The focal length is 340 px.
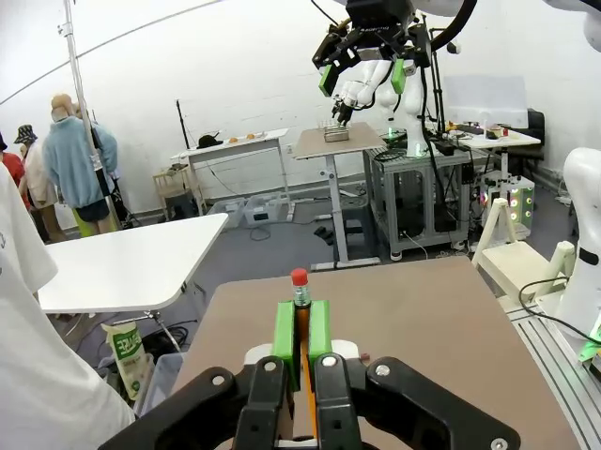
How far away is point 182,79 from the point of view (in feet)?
11.862

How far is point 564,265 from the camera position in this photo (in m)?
0.746

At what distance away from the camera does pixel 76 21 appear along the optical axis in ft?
10.541

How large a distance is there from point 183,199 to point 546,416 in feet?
11.737

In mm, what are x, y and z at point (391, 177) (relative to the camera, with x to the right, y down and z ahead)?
(569, -367, 2143)

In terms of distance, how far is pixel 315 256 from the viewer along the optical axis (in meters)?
2.743

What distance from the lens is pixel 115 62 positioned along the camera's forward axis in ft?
11.506

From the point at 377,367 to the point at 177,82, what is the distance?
428.3 centimetres

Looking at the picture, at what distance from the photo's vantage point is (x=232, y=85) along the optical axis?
3643 millimetres

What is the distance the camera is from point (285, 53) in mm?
3479

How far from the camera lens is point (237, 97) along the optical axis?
3699 mm

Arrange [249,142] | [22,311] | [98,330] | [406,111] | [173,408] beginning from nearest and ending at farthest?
[173,408], [22,311], [406,111], [98,330], [249,142]

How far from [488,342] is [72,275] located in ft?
4.055

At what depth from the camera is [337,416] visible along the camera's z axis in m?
0.085

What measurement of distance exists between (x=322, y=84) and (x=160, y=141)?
4.116 m

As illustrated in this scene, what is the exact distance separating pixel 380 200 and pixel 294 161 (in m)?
1.615

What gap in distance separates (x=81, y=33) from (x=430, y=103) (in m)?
4.439

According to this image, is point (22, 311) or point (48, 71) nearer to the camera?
point (22, 311)

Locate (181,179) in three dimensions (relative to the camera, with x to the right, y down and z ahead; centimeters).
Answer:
(-134.2, -60.2, 356.1)

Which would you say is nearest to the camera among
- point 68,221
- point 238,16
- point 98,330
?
point 98,330

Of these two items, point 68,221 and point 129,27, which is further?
point 68,221

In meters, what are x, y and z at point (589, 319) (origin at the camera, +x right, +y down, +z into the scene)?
(0.612, 0.182, 0.527)

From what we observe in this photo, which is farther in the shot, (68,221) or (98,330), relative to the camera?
(68,221)
